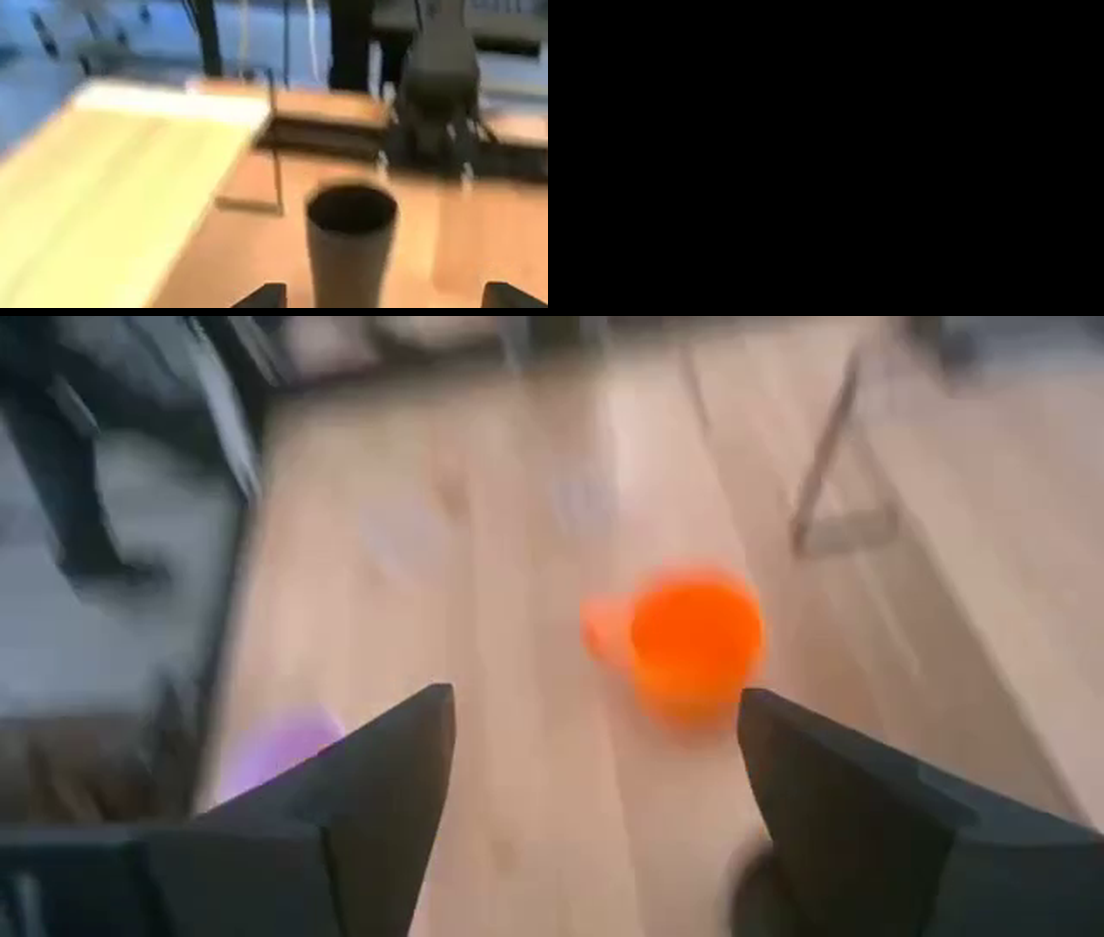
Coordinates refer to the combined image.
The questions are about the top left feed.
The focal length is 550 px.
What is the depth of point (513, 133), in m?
0.804
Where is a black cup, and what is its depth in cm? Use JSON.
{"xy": [352, 251], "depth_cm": 43.4}
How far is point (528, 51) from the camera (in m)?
0.945
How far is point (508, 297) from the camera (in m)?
0.096
